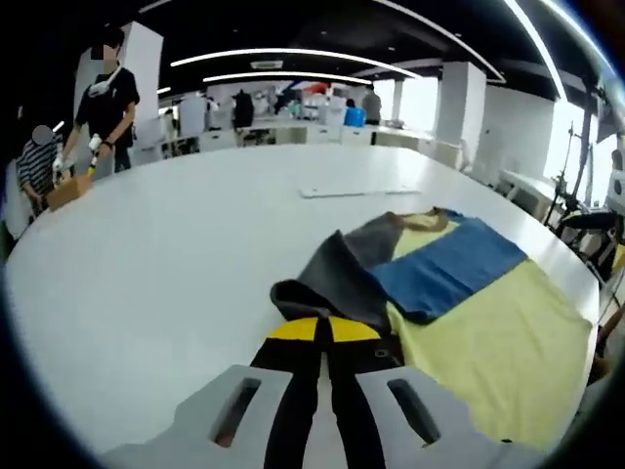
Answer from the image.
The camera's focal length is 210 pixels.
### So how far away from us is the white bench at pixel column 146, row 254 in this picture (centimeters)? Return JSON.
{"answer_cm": 22}

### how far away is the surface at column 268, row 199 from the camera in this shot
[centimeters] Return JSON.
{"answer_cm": 37}

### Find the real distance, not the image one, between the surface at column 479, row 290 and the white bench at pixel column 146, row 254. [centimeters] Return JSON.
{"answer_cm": 44}

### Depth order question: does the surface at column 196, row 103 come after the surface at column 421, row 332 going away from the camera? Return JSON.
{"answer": true}

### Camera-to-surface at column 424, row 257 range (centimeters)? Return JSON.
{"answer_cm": 24}

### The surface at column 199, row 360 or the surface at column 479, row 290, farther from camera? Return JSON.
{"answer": "surface at column 479, row 290"}

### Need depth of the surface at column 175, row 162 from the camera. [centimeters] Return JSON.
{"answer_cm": 66}

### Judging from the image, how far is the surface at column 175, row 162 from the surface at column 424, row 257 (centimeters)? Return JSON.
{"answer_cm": 90}

